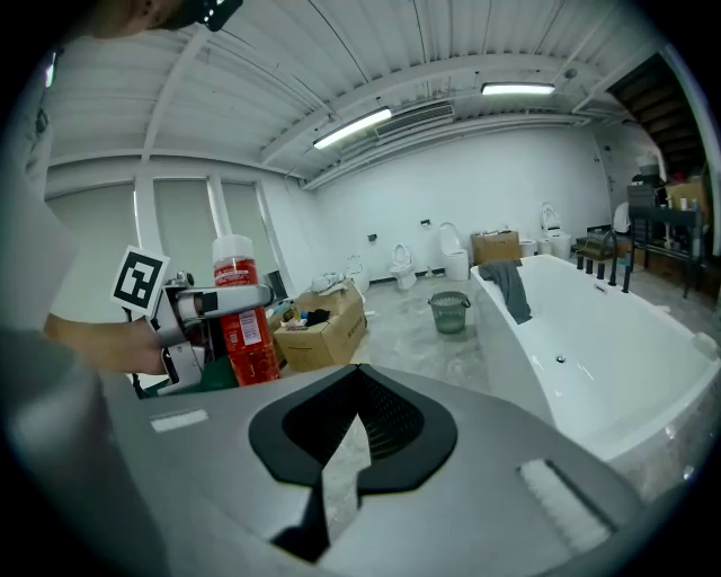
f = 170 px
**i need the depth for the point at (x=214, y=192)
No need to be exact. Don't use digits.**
one hundred seventy-one centimetres

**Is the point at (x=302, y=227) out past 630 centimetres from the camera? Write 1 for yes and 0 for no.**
0

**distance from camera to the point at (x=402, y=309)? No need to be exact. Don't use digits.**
two hundred twenty-two centimetres

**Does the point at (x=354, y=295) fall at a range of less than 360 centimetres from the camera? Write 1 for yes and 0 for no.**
1

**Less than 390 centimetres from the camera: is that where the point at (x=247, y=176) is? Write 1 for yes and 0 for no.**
1

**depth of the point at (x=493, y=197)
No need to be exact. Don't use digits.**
two hundred forty-three centimetres

